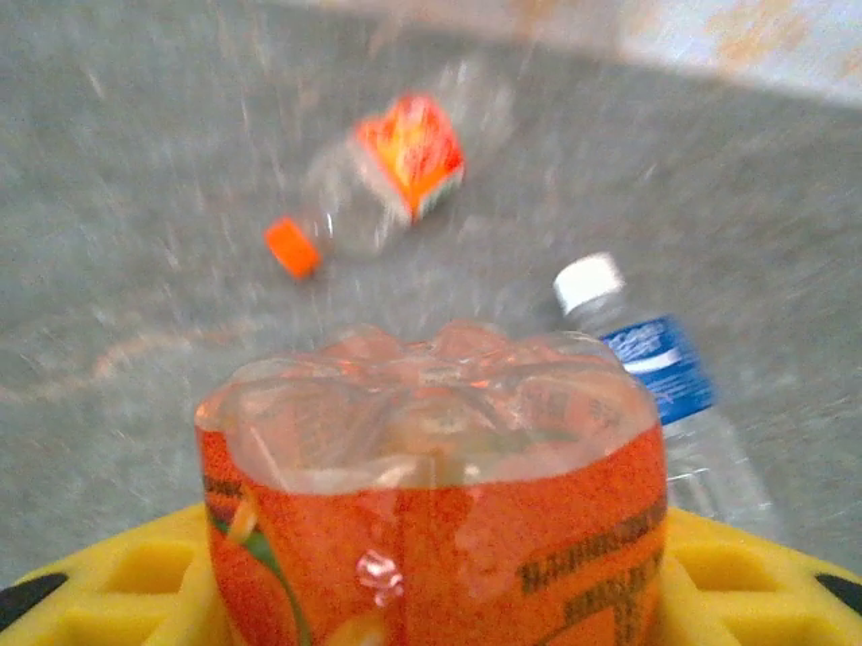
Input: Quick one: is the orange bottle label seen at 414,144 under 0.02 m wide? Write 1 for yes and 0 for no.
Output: 0
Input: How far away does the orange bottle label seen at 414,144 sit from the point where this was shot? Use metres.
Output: 0.273 m.
